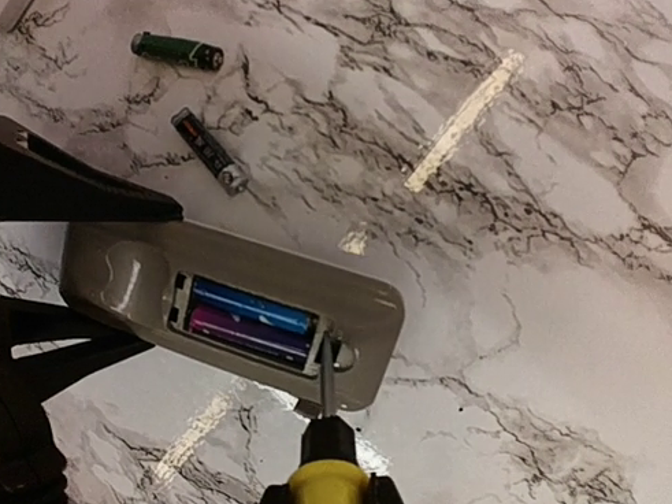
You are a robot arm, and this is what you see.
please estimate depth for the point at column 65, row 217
124 mm
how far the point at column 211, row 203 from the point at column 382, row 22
104 mm
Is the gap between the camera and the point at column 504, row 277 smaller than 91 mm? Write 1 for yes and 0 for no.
0
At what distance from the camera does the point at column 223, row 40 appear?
185 mm
